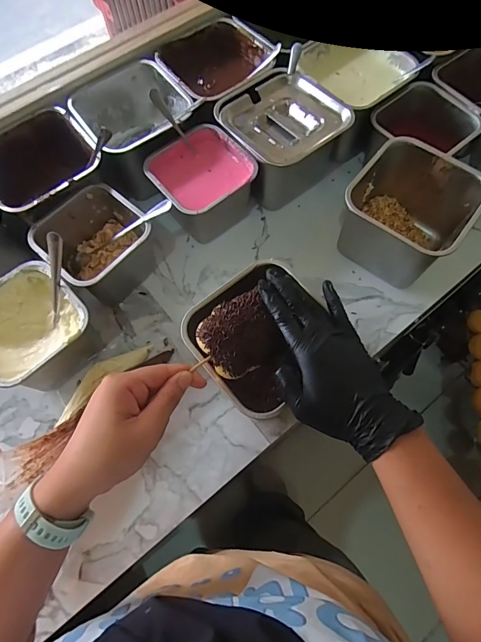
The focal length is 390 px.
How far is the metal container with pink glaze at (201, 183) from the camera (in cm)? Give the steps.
Edges: (177, 139), (234, 225)
True size ≈ 14.0 cm
Size in pixels = sqrt((234 - 177)^2 + (225 - 139)^2) = 103 px
Distance from the camera = focal length * true size / size in pixels = 390 * 14.0 / 103 = 53.0 cm
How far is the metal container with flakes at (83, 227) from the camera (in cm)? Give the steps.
Edges: (62, 204), (142, 283)
True size ≈ 14.5 cm
Size in pixels = sqrt((142 - 62)^2 + (283 - 204)^2) = 112 px
Distance from the camera = focal length * true size / size in pixels = 390 * 14.5 / 112 = 50.5 cm
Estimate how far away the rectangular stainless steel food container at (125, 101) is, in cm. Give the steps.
Edges: (85, 131), (175, 81)
True size ≈ 14.8 cm
Size in pixels = sqrt((175 - 85)^2 + (131 - 81)^2) = 103 px
Distance from the camera = focal length * true size / size in pixels = 390 * 14.8 / 103 = 56.0 cm
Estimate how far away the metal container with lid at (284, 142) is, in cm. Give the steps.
Edges: (258, 166), (353, 113)
True size ≈ 15.3 cm
Size in pixels = sqrt((353 - 258)^2 + (166 - 113)^2) = 109 px
Distance from the camera = focal length * true size / size in pixels = 390 * 15.3 / 109 = 54.7 cm
